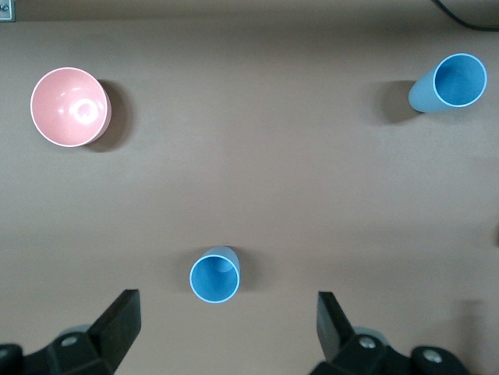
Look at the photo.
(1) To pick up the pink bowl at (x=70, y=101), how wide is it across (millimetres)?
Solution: around 130 mm
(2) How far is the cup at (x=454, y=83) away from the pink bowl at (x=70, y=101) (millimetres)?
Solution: around 673 mm
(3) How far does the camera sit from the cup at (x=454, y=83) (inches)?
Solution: around 19.6 in
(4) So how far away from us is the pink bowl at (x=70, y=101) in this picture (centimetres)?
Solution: around 54.9 cm
